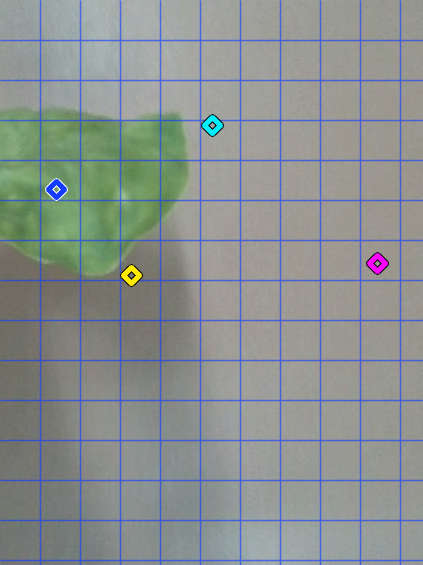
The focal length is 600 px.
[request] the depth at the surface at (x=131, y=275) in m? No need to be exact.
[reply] 0.25
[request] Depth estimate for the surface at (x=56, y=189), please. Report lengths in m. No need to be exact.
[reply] 0.14
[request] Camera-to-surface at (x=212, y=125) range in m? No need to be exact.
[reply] 0.25
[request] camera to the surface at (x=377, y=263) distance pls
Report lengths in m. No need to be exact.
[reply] 0.26
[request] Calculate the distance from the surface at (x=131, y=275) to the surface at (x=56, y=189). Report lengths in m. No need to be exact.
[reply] 0.11
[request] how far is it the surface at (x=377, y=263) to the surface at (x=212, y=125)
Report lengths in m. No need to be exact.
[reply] 0.09
